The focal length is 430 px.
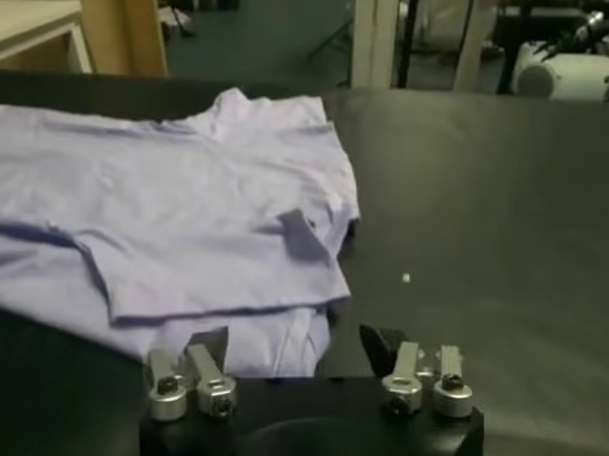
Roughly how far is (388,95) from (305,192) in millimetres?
276

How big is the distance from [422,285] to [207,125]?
0.312 metres

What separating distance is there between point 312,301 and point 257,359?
0.052m

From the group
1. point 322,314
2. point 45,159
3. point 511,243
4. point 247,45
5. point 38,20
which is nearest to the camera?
point 322,314

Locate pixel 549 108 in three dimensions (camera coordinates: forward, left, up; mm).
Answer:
(560, -303, 149)

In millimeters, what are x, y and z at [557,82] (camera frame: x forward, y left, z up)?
(2409, -1345, 779)

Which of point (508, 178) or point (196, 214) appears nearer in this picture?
point (196, 214)

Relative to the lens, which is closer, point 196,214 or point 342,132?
point 196,214

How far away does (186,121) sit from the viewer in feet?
1.636

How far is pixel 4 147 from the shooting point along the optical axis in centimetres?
45.4

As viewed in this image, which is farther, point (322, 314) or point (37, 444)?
point (322, 314)

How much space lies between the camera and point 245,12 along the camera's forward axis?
4.607 m

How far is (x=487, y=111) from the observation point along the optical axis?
55.3cm

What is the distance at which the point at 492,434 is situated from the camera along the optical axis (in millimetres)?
231

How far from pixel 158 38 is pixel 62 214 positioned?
211.2 cm

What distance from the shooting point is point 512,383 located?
0.837 feet

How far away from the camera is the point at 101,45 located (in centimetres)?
206.6

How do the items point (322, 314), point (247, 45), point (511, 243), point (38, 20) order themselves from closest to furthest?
point (322, 314)
point (511, 243)
point (38, 20)
point (247, 45)

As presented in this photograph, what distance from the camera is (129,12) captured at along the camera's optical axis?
7.138 feet

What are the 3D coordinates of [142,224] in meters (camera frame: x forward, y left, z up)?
(0.349, 0.133, 0.003)

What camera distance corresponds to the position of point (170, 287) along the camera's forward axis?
0.291 metres

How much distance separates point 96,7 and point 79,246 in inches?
84.08

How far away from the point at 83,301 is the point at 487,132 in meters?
0.450
